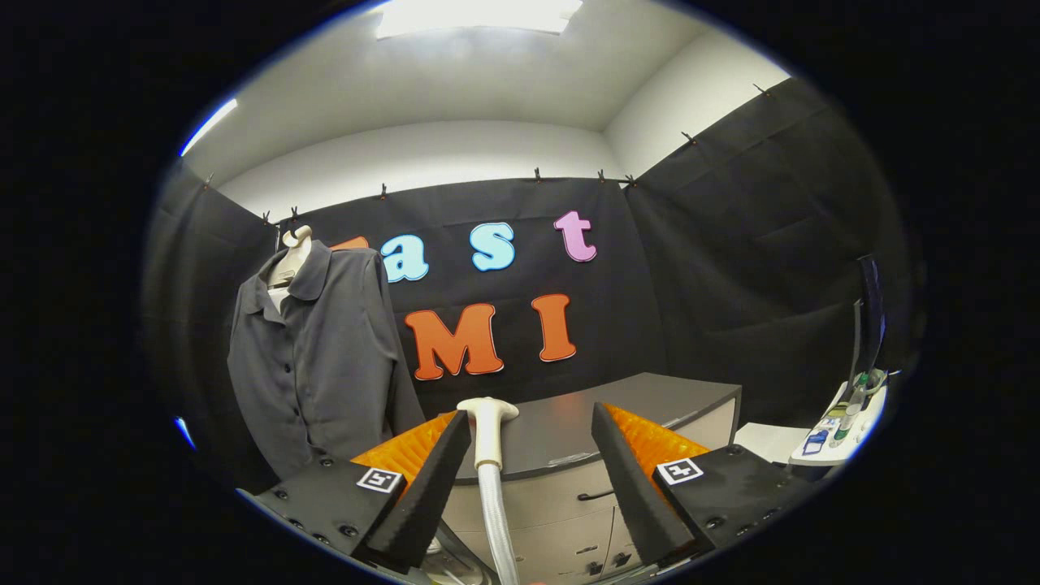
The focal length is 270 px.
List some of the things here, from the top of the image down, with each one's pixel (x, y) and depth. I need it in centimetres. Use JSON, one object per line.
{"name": "pink letter", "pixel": [573, 227], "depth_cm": 129.6}
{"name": "light blue letter", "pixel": [491, 241], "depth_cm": 119.8}
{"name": "light blue letter", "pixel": [403, 254], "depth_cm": 110.7}
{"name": "orange letter", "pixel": [473, 335], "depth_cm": 108.7}
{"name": "orange letter", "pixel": [557, 346], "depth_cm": 114.7}

